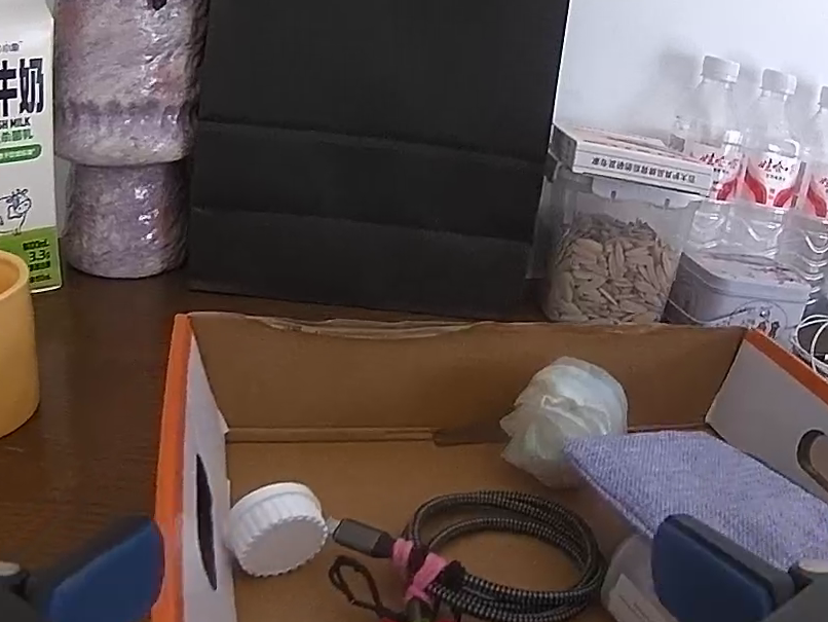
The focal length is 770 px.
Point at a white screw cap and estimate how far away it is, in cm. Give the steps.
Location: (276, 528)
Opposite edges: (232, 553), (321, 504)
Size in pixels = sqrt((321 - 232)**2 + (553 - 504)**2) = 102 px
Actual size ~ 4.0 cm
Depth = focal length * actual size / size in pixels = 770 * 4.0 / 102 = 30.2 cm
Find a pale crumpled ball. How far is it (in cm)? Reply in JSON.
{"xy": [564, 418], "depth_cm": 35.1}
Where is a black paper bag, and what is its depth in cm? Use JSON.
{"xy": [384, 89], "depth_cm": 52.2}
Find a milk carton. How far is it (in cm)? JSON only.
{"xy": [4, 131], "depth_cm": 46.2}
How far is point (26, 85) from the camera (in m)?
0.461
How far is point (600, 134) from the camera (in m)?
0.559
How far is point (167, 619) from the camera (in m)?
0.180
